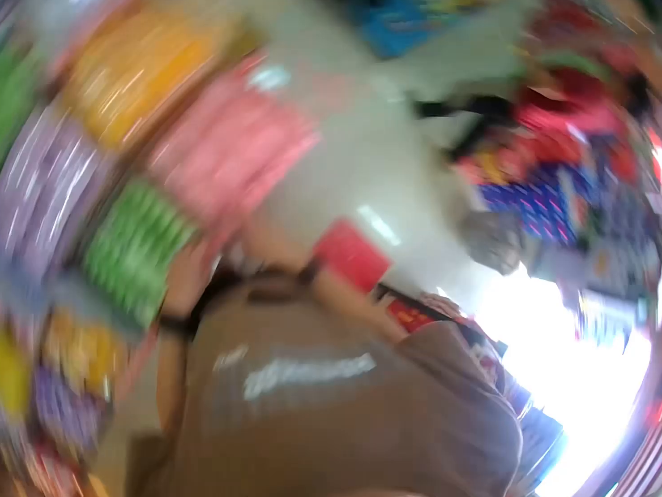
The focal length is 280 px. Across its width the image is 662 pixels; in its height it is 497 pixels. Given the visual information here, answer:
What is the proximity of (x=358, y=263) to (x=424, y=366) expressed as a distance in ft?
4.243

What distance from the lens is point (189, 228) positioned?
53.3 centimetres

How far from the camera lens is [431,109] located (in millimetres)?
1461

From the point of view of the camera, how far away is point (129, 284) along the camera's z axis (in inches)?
18.97

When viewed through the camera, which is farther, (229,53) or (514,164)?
(514,164)

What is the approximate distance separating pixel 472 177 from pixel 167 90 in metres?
1.849

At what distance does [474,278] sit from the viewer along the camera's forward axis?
2.464 m

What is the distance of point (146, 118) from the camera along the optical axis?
14.67 inches

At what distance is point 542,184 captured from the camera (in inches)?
53.09

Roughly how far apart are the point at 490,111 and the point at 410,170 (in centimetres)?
82.5

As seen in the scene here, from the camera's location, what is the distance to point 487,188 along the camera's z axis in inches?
66.74

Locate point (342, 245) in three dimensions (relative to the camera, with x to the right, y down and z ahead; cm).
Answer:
(6.1, -1.7, 142.6)

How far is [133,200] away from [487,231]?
2216 mm

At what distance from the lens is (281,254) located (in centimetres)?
221.8

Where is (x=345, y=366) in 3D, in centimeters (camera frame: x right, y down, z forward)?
(1.7, 13.1, 28.5)

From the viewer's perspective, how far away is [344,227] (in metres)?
1.457

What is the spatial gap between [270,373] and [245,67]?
2.202 ft

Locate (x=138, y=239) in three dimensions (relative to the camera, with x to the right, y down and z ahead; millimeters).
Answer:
(-419, -19, 492)

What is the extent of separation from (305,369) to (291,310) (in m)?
0.148
